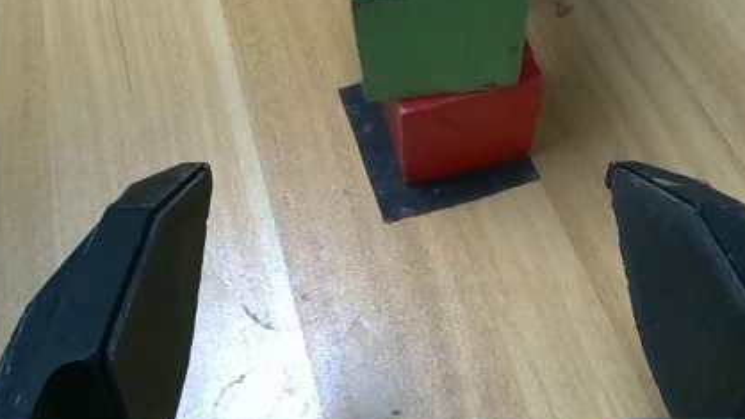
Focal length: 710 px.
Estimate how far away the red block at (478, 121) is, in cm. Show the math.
Actual size ≈ 4.3 cm
Edge pixels: (399, 156), (542, 93)
Apparent size = √((542 - 399)² + (156 - 93)²) = 156 px
Depth = focal length · actual size / apparent size = 710 · 4.3 / 156 = 19.6 cm
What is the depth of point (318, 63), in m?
0.244
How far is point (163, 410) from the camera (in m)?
0.097
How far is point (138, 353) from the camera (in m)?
0.088
